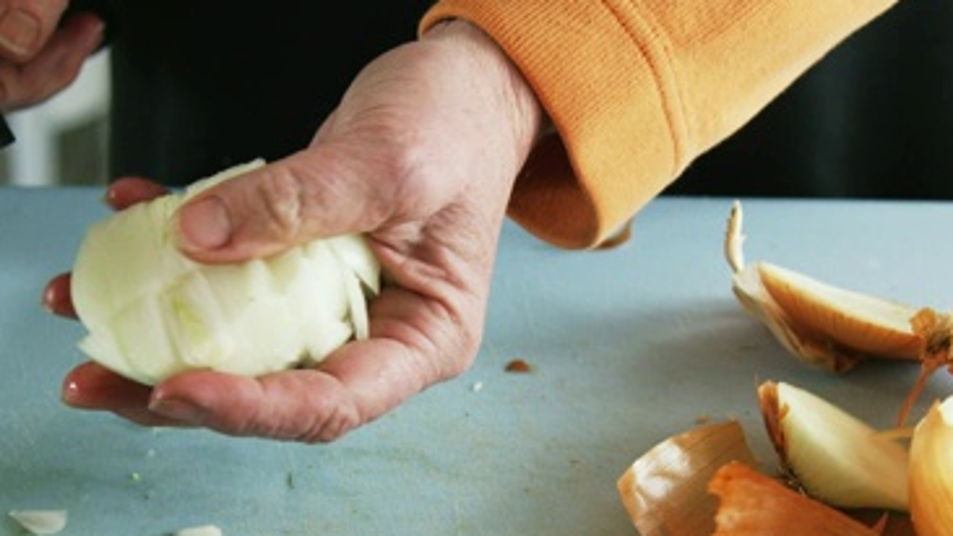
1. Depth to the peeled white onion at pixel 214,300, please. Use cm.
76.4
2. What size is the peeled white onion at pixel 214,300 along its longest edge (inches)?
3.4
